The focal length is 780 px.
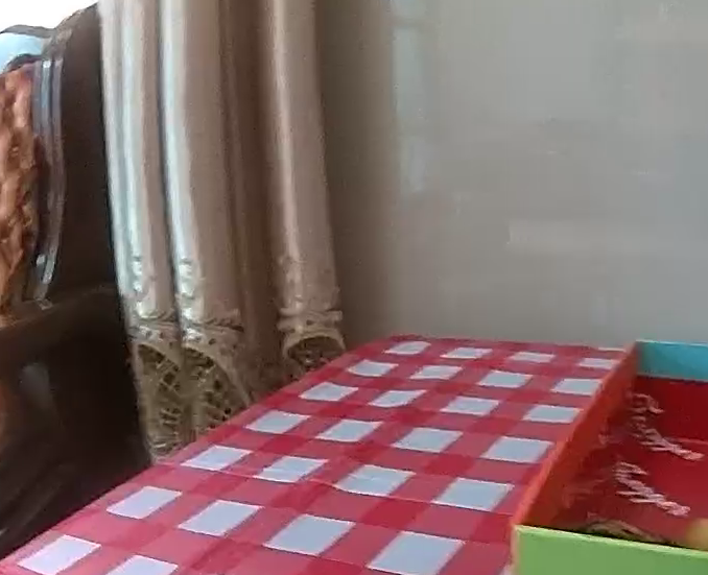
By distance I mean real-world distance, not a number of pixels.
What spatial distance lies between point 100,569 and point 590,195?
0.507 m

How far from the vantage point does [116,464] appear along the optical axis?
2.610 ft

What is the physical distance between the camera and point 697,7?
23.27 inches

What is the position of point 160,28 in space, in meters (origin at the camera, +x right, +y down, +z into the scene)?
(-0.184, -0.246, 0.686)

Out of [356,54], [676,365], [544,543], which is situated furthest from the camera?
[356,54]

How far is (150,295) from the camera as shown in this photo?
71.4 cm

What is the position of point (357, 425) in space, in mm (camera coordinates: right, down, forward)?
(2, 87, 493)

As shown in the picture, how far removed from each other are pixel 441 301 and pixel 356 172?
0.511 ft

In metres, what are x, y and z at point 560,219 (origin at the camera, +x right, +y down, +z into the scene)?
(0.180, -0.064, 0.681)

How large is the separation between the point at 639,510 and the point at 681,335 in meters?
0.346

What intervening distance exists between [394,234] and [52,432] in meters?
0.402

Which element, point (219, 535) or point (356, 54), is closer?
point (219, 535)

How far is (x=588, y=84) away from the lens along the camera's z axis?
651 mm

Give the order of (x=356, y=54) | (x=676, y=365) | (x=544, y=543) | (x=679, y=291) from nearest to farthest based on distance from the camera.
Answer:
(x=544, y=543)
(x=676, y=365)
(x=679, y=291)
(x=356, y=54)

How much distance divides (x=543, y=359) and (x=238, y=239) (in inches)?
11.89

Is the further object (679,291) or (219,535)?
(679,291)

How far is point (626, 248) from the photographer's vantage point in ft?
2.142

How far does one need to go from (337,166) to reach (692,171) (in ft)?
1.133

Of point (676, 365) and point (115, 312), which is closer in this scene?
point (676, 365)

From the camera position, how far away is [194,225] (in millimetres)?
688

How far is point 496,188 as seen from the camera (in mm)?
708

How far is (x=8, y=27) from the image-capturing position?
36.89 inches

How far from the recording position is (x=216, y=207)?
69.9 centimetres
